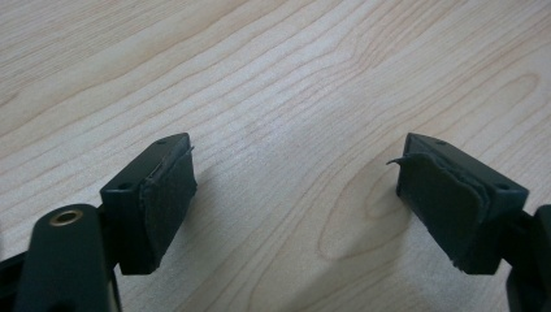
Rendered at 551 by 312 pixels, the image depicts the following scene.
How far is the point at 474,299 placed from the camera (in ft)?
0.293

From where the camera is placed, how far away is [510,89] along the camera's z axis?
0.125m

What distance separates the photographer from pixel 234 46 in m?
0.134

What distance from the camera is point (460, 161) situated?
7.4 cm

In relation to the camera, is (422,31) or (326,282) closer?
(326,282)

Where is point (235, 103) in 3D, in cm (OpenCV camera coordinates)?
(-1.7, -2.3, 12.0)

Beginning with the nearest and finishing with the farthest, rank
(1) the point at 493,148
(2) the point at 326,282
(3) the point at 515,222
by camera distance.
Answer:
1. (3) the point at 515,222
2. (2) the point at 326,282
3. (1) the point at 493,148

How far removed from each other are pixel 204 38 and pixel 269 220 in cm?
9.3

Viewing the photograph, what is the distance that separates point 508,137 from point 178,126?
135 millimetres

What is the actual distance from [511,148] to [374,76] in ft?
0.202

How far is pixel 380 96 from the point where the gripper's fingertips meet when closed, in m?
0.046

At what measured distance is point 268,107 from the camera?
12.0cm

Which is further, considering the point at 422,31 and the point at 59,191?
the point at 422,31

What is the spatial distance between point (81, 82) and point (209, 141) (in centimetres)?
6.7

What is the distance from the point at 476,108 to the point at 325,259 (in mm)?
92

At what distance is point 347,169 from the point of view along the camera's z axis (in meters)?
0.108

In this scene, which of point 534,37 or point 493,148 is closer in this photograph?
point 493,148

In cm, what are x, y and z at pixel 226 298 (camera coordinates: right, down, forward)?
(-1.6, 4.5, 8.9)

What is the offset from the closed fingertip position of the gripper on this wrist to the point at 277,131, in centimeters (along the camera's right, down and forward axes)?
(-0.9, -1.2, 0.3)

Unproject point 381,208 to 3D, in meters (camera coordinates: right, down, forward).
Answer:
(0.038, 0.019, 0.102)

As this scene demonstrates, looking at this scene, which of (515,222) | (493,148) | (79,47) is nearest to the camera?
(515,222)

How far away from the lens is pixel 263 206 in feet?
0.334

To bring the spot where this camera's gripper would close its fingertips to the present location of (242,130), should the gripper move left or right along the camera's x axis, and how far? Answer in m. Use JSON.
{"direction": "left", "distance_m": 0.023}

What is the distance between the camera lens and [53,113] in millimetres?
118

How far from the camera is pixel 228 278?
0.092m

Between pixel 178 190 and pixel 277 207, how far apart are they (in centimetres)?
3.6

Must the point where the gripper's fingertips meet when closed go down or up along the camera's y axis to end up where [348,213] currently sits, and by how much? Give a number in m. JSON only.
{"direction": "down", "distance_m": 0.019}
